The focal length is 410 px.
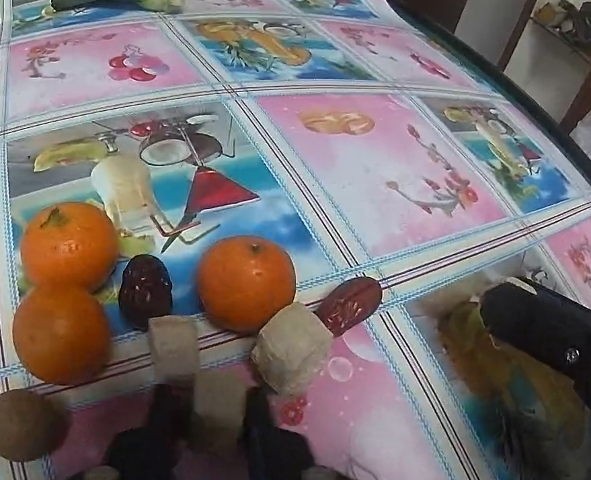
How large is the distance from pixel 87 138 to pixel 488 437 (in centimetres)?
23.3

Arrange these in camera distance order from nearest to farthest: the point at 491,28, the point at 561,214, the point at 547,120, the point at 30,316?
the point at 30,316
the point at 561,214
the point at 547,120
the point at 491,28

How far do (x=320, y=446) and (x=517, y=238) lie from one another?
184 millimetres

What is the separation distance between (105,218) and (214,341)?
2.28 inches

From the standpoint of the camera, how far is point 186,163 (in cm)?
19.5

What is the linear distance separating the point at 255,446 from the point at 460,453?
9.4 cm

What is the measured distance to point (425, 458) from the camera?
0.429 feet

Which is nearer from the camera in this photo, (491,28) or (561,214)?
(561,214)

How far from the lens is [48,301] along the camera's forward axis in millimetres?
103

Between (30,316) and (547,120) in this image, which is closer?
(30,316)

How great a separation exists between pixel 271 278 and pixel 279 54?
0.787ft

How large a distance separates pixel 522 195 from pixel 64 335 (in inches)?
11.67

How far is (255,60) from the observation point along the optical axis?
0.952 ft

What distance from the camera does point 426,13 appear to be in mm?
1384

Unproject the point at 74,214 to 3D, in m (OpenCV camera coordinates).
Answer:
(-0.072, -0.010, 0.124)

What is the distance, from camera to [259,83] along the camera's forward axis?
26.3 centimetres

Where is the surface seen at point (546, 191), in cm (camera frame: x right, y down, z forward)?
(20.7, -4.4, 29.3)

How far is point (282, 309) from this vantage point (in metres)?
0.133

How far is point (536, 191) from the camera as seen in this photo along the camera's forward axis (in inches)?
11.25

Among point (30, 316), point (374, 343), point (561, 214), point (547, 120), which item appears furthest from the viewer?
point (547, 120)

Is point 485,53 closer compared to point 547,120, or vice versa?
point 547,120

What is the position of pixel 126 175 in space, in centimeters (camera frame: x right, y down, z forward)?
(-7.8, -3.2, 18.1)

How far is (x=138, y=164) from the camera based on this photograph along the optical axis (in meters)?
0.187
